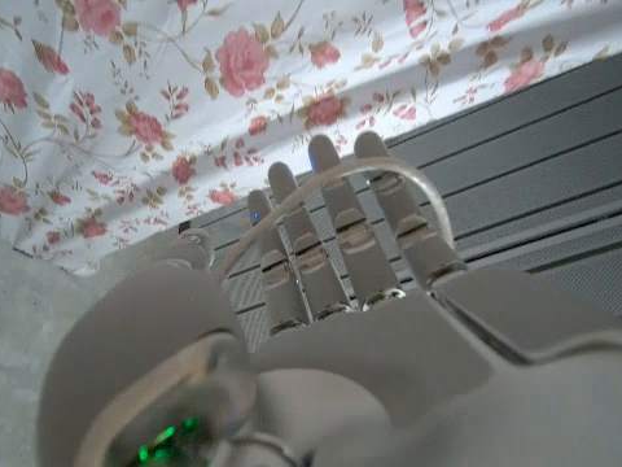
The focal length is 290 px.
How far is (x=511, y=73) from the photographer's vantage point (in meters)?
0.54

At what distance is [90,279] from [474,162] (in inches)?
65.80

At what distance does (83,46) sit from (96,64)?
25 mm

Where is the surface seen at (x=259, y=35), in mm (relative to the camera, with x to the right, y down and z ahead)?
(-77, -265, 421)

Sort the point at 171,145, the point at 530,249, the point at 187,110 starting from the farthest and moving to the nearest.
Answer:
the point at 530,249, the point at 171,145, the point at 187,110

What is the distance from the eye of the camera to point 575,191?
121.6 cm

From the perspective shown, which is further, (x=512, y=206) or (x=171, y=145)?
(x=512, y=206)

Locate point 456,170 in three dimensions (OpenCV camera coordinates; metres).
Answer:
(0.639, -0.257, 1.392)

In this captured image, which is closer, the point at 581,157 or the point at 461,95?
the point at 461,95

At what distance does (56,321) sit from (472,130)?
6.034 feet

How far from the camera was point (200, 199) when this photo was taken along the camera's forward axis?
2.081 ft

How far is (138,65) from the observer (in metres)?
0.42

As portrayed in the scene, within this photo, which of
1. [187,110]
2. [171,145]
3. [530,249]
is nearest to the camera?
[187,110]

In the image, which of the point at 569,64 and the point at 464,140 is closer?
the point at 569,64

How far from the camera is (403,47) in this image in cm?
47.5

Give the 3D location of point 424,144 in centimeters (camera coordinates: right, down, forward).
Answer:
(54.4, -40.0, 151.2)

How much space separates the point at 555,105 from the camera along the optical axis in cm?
142.0

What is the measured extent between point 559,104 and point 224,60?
61.94 inches

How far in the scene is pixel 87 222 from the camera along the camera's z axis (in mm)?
633

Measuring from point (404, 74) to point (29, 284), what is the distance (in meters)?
1.13

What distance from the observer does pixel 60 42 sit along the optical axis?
0.38 m

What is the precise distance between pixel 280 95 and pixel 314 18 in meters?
0.11

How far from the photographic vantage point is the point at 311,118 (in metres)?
0.55
